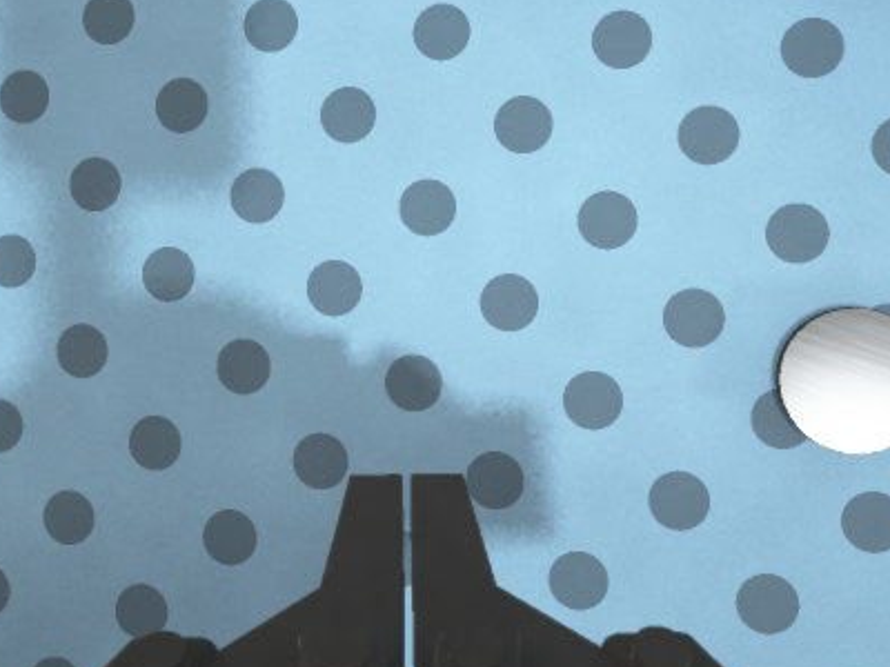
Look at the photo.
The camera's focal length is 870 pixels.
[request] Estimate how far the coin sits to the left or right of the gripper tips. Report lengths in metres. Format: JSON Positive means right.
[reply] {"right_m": 0.075}
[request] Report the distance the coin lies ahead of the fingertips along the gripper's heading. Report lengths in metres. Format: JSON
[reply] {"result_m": 0.045}
